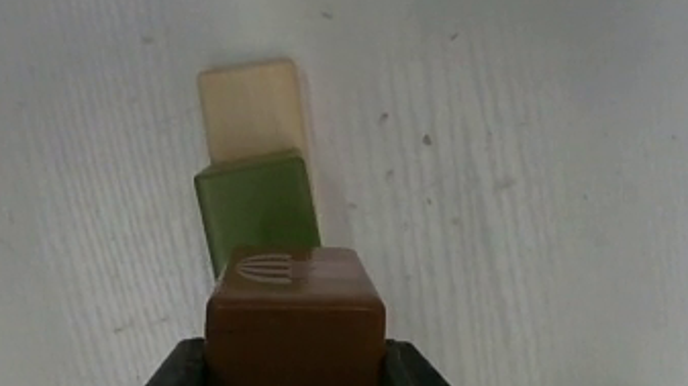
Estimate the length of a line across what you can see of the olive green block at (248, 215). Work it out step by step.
Actual size ≈ 2.9 cm
Endpoints: (202, 225), (310, 202)
Size in the image = √((310 − 202)² + (225 − 202)²) = 110 px
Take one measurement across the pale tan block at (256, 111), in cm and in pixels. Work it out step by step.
Actual size ≈ 3.0 cm
Endpoints: (203, 117), (303, 106)
Size in the image = √((303 − 203)² + (117 − 106)²) = 101 px
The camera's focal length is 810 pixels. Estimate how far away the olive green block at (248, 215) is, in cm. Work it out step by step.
Distance = focal length × actual size / size in the image = 810 × 2.9 / 110 = 21.4 cm
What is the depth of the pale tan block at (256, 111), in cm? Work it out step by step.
Distance = focal length × actual size / size in the image = 810 × 3.0 / 101 = 24.1 cm
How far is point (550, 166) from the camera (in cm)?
25.7
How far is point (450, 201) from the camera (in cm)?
25.8
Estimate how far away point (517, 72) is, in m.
0.251
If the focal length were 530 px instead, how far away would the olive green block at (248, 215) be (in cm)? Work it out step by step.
Distance = focal length × actual size / size in the image = 530 × 2.9 / 110 = 14.0 cm
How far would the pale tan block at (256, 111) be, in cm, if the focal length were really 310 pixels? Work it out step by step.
Distance = focal length × actual size / size in the image = 310 × 3.0 / 101 = 9.2 cm
